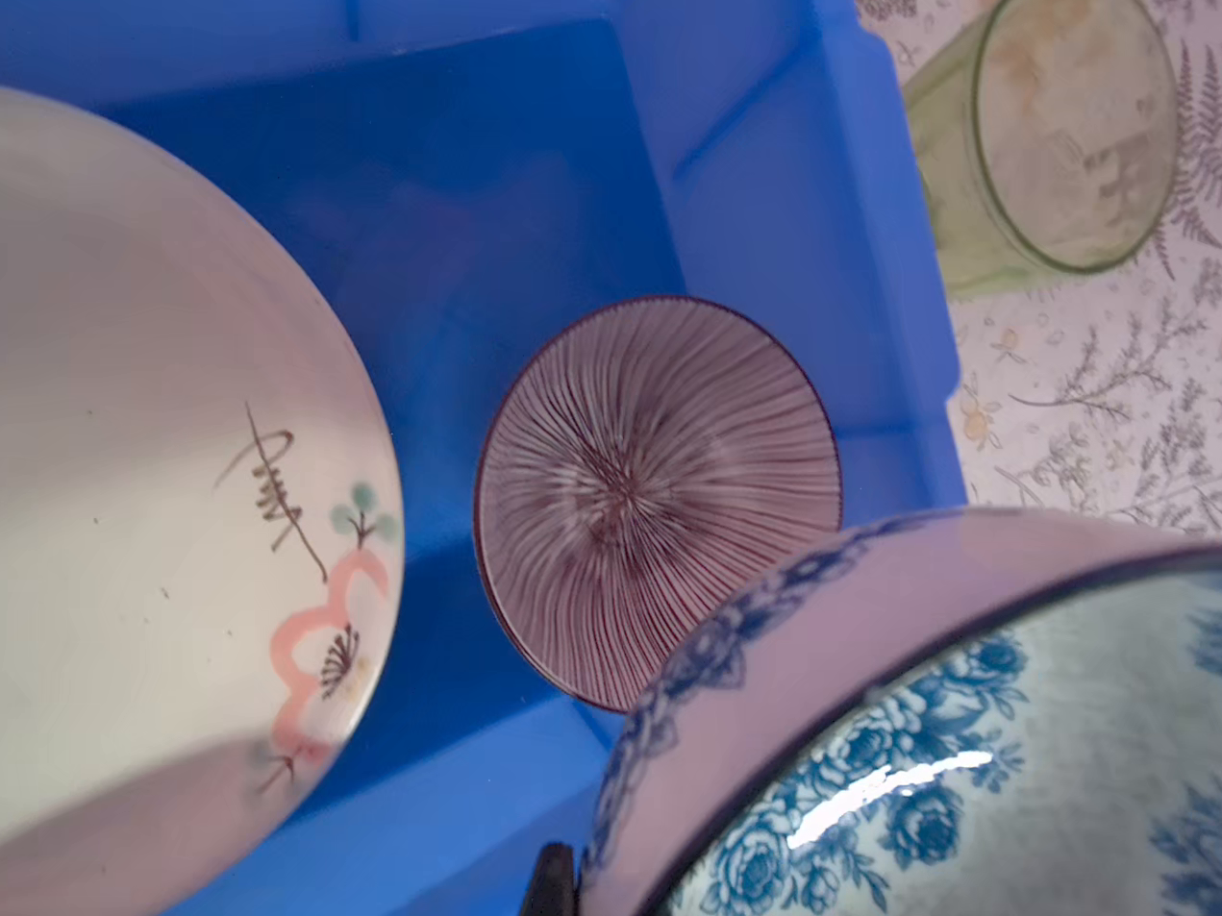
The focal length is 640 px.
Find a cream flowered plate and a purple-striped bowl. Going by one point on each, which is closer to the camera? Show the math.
Cream flowered plate: at (30, 502), depth ≈ 16.9 cm
Purple-striped bowl: at (655, 492), depth ≈ 23.3 cm
Compare the depths: 16.9 < 23.3
Closer to the camera: cream flowered plate
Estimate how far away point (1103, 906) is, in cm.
11.6
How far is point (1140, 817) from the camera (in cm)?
11.1
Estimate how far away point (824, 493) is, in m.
0.202
